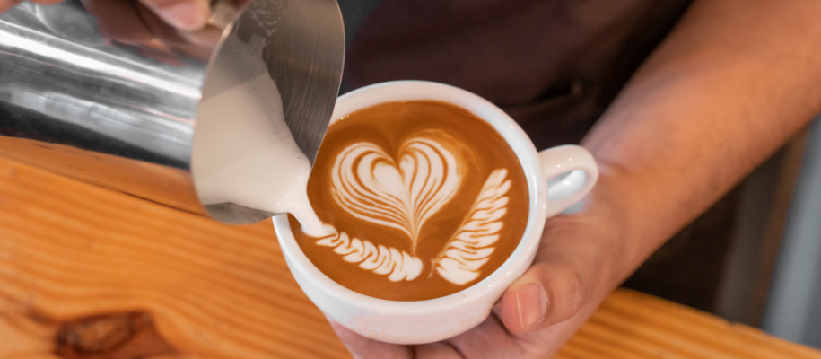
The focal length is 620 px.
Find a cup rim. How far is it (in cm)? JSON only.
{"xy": [513, 142], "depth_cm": 26.7}
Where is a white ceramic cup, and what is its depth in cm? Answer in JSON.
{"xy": [478, 293], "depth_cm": 22.2}
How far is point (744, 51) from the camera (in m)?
0.345
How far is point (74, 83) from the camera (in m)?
0.157
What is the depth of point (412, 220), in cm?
25.9
